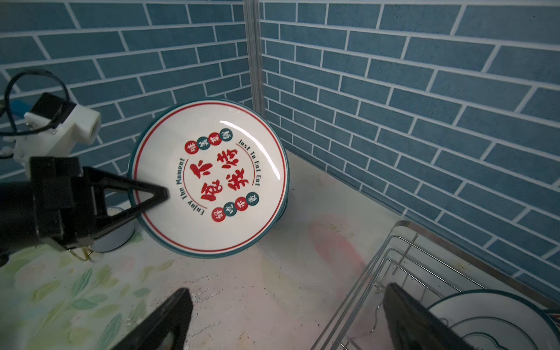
Q1. Relative to the plate seen at (208, 151), tell me if the dish rack seen at (343, 332) is right or left in the image.
A: left
B: right
A1. B

Q2. To avoid the dish rack seen at (343, 332), does the gripper need to move down or up in the image?
A: up
B: down
A2. A

